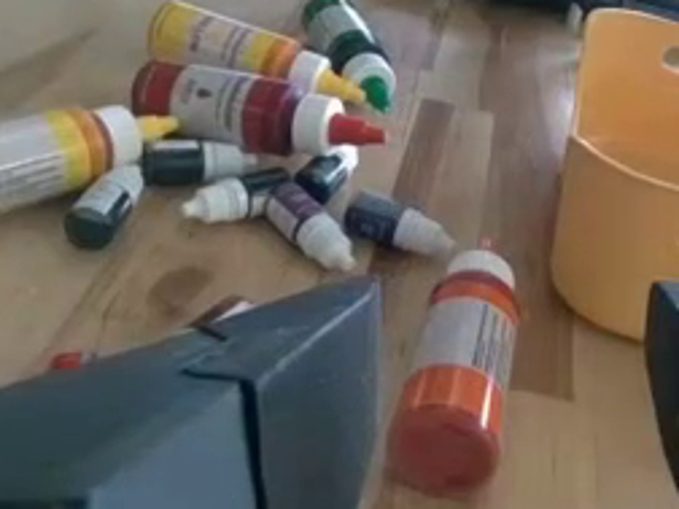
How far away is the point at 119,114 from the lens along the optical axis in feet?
1.25

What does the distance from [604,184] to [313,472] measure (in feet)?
0.84

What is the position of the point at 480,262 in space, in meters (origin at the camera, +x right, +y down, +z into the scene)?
(0.054, 0.003, 0.330)

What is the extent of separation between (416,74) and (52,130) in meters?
0.25

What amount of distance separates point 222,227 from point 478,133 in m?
0.18

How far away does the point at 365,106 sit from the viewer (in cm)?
48.2

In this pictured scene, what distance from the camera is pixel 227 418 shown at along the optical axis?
0.06 meters

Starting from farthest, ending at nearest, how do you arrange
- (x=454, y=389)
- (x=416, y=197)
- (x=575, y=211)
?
(x=416, y=197) → (x=575, y=211) → (x=454, y=389)

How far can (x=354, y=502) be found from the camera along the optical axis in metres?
0.09

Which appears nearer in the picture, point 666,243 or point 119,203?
point 666,243

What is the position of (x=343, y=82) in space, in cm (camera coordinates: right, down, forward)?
(0.3, -8.8, 44.2)

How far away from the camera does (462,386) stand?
0.27 m

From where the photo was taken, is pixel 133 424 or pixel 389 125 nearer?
pixel 133 424

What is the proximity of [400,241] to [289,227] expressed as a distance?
4.7 cm

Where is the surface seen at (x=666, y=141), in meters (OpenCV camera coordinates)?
(0.186, -0.064, 0.476)

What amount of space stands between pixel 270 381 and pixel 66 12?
0.51 metres

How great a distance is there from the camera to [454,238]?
39.9 centimetres

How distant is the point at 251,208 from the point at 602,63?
0.703 ft

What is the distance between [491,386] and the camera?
27.3 cm

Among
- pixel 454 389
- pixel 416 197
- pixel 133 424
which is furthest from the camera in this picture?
pixel 416 197

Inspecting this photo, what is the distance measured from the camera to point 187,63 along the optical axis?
0.45m

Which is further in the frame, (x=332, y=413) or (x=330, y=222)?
(x=330, y=222)

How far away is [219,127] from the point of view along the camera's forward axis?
0.40m
